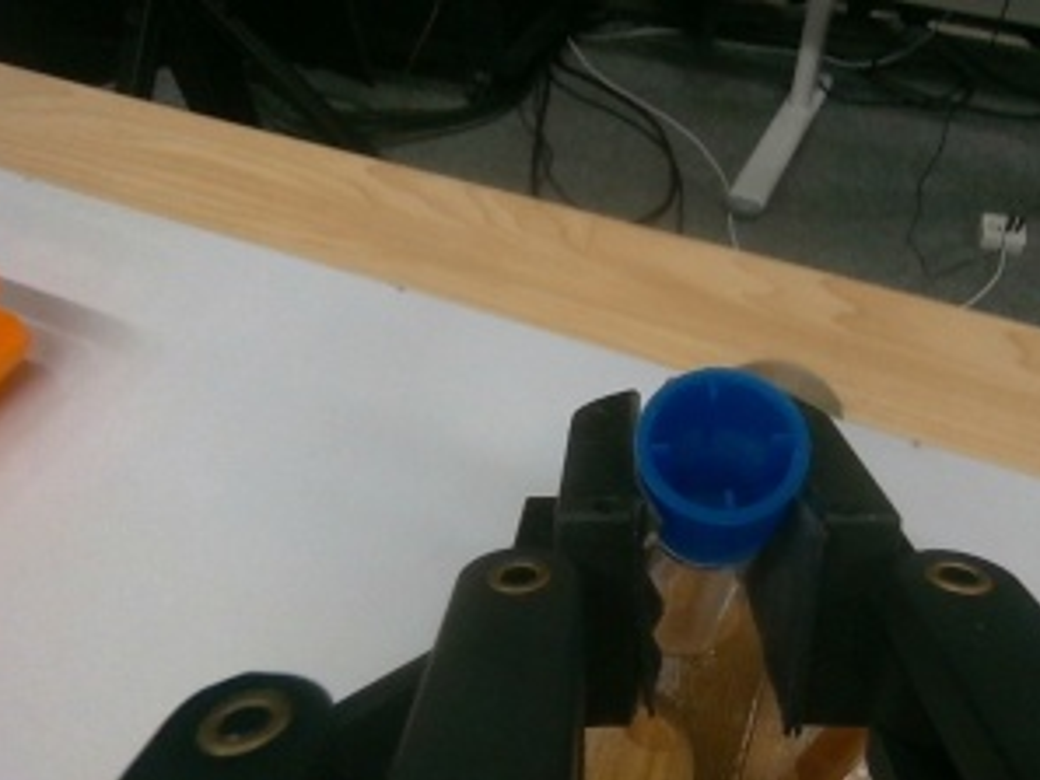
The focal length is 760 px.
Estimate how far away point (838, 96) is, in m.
1.61
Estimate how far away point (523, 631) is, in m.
0.06
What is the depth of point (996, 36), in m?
1.76
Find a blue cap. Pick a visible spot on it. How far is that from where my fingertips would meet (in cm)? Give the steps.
Where the fingertips would meet: pixel (678, 463), depth ≈ 11.2 cm
Blue cap: pixel (726, 435), depth ≈ 8.8 cm
Ahead = object depth - fingertip depth = 8.8 - 11.2 = -2.4 cm
Right of the fingertips ≈ 0.4 cm
Down from the fingertips ≈ -0.5 cm
Total distance = √(ahead² + right² + down²) = √((-2.4)² + 0.4² + (-0.5)²) = 2.5 cm
